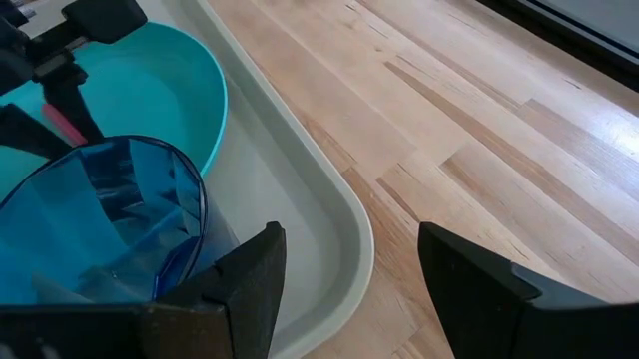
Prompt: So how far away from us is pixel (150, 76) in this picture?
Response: Approx. 12 in

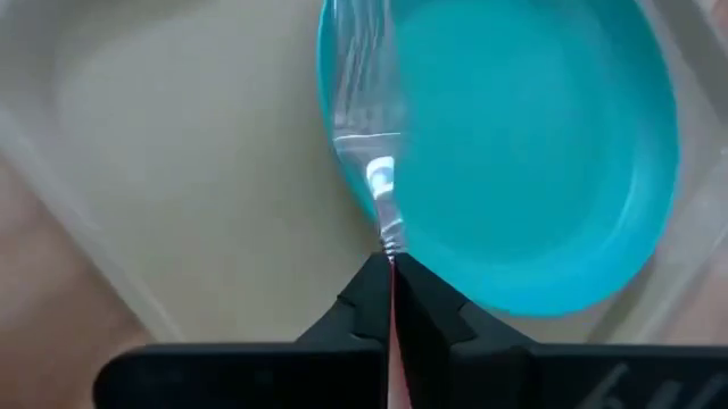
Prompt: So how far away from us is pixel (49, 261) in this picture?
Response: Approx. 6 in

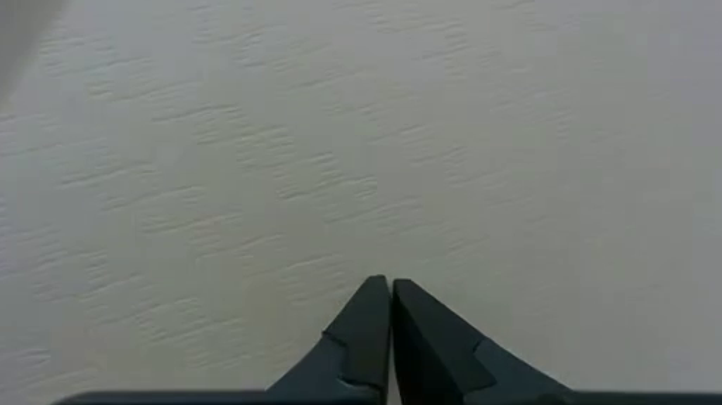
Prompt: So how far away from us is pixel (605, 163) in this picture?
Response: Approx. 5 in

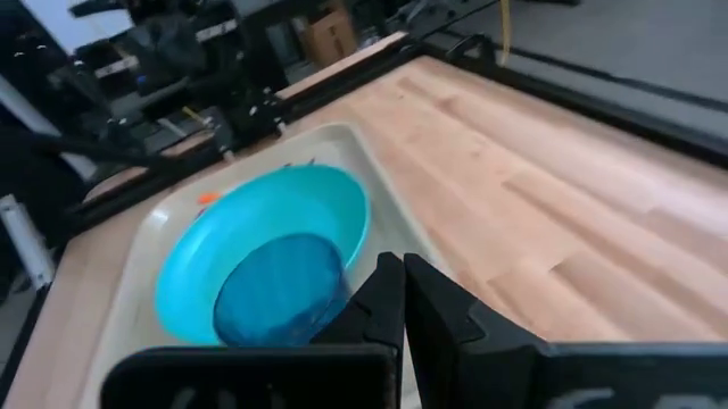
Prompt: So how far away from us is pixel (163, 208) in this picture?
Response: Approx. 23 in

